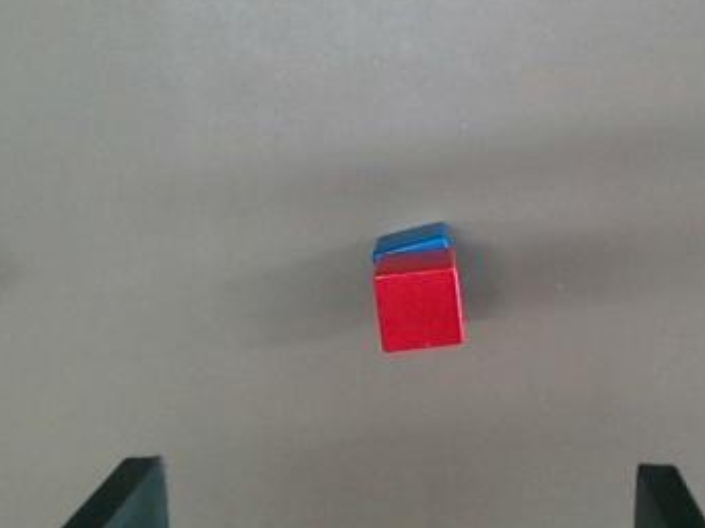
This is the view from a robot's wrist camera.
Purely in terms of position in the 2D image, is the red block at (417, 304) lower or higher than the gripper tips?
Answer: higher
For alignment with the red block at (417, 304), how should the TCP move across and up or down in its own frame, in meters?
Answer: 0.012 to the left; 0.044 down
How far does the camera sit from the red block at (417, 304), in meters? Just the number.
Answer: 0.471
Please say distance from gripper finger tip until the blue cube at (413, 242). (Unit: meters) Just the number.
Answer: 0.360
